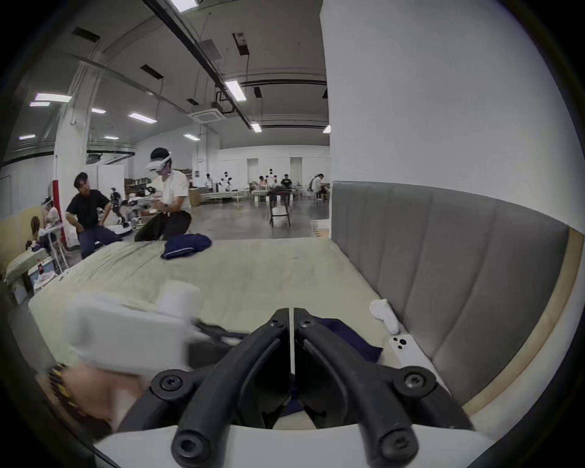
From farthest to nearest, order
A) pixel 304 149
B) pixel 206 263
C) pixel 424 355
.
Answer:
1. pixel 304 149
2. pixel 206 263
3. pixel 424 355

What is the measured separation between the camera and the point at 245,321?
447mm

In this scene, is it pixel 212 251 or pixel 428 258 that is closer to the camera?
pixel 428 258

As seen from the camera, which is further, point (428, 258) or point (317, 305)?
point (317, 305)

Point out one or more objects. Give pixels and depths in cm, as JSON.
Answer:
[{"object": "white phone", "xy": [402, 346], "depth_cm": 31.7}]

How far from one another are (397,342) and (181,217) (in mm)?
1723

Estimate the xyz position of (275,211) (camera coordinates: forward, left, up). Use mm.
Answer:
(3261, 329, 436)

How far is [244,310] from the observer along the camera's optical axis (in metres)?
0.492

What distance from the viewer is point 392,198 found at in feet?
1.497

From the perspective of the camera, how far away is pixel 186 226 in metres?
1.415

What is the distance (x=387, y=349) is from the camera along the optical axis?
0.327 m

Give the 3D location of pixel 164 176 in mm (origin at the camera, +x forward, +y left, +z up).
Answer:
(1242, 1171, 525)

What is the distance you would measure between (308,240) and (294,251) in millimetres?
202

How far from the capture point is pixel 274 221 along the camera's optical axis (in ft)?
10.896

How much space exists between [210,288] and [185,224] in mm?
1113

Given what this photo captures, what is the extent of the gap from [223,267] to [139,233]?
1107mm

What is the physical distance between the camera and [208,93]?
5.367 meters

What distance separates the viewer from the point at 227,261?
809 millimetres
